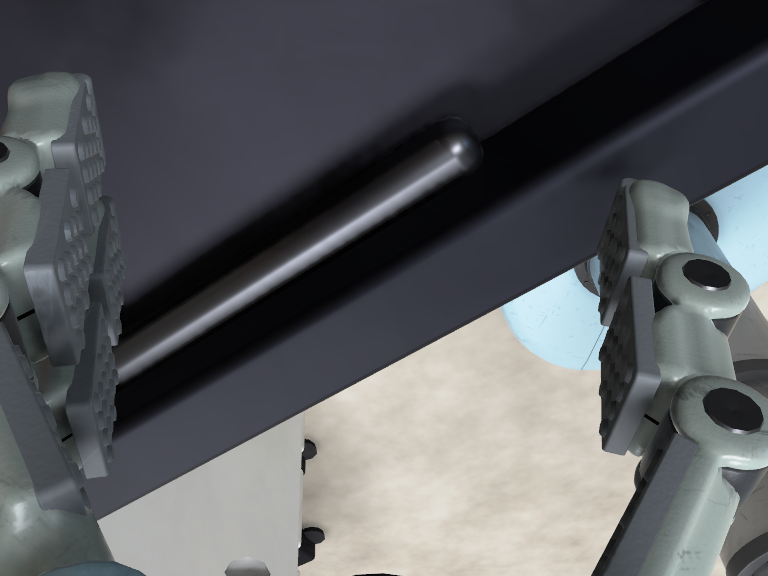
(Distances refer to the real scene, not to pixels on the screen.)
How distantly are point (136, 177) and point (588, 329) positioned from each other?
100.0 cm

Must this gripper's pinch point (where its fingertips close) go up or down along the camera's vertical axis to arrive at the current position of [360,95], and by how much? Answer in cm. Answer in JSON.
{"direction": "up", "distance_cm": 3.0}

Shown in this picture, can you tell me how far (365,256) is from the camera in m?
0.184

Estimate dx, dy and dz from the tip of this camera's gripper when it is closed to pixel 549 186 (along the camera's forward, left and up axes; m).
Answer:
(0.016, -0.041, 0.006)

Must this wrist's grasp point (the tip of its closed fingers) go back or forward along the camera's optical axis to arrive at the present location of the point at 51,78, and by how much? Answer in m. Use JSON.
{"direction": "back", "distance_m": 0.020}

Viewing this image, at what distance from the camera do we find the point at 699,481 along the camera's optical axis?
0.090 meters

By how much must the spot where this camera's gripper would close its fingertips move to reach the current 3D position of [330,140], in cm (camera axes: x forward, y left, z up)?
(3.9, 0.9, 2.1)

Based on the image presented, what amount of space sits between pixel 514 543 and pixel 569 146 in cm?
203.8

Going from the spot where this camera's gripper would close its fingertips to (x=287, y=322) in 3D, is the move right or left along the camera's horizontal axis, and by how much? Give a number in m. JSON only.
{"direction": "left", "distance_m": 0.021}

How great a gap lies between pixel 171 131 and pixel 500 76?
81 millimetres

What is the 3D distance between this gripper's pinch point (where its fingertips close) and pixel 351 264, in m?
0.042

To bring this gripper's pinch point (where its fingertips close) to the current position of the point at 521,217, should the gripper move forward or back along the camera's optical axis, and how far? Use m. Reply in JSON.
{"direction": "forward", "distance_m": 0.021}

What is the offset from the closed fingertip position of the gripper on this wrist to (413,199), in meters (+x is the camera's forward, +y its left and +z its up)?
(0.034, -0.011, 0.006)

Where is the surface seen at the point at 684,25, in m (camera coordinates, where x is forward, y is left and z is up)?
(0.162, -0.067, 0.058)

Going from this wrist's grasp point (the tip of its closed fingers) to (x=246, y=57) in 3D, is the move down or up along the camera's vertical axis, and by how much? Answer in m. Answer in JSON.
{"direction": "up", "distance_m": 0.037}

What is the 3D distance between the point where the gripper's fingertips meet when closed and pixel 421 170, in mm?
35

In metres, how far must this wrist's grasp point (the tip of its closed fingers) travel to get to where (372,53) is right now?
0.046

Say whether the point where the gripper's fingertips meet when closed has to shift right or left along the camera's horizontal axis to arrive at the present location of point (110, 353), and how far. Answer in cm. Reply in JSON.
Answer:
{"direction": "left", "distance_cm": 4.4}

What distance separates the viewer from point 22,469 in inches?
2.68

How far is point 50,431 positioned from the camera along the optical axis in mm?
72
